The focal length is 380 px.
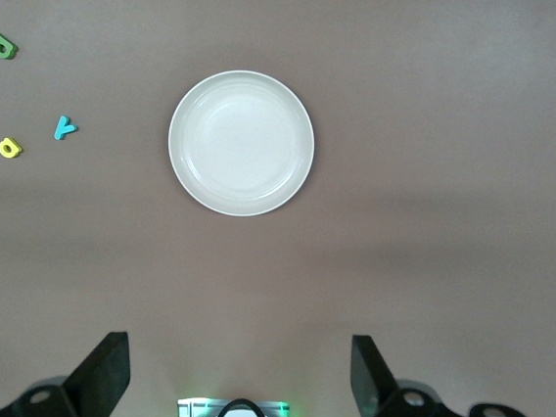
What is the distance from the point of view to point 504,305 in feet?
2.03

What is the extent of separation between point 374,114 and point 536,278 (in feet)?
1.23

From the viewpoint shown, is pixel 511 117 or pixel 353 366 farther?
pixel 511 117

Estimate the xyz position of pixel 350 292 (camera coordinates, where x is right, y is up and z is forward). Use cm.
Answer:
(11.6, -13.3, 60.7)

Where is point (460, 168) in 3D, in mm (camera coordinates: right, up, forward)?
(265, 58, 554)

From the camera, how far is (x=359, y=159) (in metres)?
0.55

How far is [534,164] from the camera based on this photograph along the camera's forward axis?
55.6 centimetres

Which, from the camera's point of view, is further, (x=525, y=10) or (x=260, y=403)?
(x=260, y=403)

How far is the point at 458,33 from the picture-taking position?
503mm

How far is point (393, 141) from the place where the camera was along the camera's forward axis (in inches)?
21.29

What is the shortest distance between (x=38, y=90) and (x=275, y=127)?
1.086 ft

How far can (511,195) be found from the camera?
0.57 meters

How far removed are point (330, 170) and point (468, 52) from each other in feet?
0.79

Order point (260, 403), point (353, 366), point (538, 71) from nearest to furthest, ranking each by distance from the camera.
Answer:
point (353, 366) → point (538, 71) → point (260, 403)

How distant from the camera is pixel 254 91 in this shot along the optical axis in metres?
0.51

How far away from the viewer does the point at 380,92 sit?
521 mm

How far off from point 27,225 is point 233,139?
1.127ft
